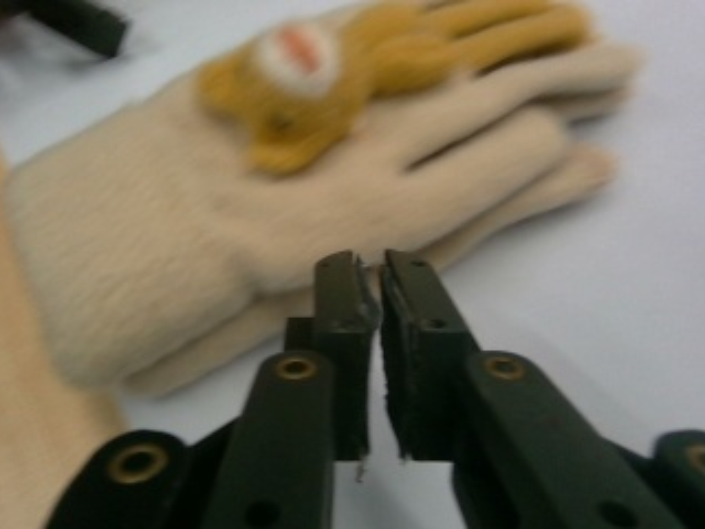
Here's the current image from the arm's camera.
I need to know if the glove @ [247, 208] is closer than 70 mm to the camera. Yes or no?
no
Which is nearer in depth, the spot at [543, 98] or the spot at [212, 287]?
spot at [212, 287]
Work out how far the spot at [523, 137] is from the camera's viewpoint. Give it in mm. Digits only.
149
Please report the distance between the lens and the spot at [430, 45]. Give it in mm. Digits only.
151
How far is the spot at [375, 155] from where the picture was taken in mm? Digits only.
141
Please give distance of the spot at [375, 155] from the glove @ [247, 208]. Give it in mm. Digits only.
40
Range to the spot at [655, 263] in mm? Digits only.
149
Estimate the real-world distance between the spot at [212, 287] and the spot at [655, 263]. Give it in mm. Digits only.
131
